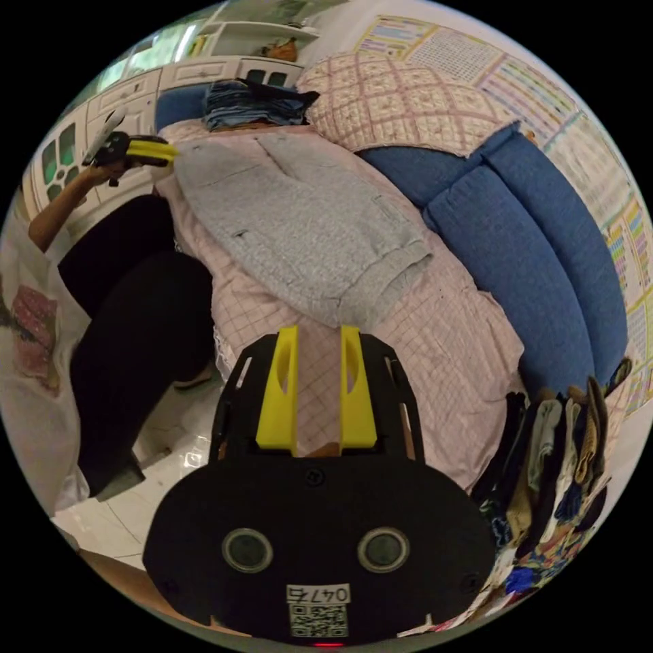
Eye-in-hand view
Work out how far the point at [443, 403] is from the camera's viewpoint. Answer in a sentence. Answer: The depth is 42 centimeters.
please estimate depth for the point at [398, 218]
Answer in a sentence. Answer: The point at [398, 218] sits about 53 centimeters away.
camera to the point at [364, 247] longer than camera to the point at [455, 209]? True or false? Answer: False.
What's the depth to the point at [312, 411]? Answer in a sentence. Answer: The camera is 31 centimeters from the point at [312, 411].
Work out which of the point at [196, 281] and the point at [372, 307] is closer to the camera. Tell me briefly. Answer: The point at [196, 281].
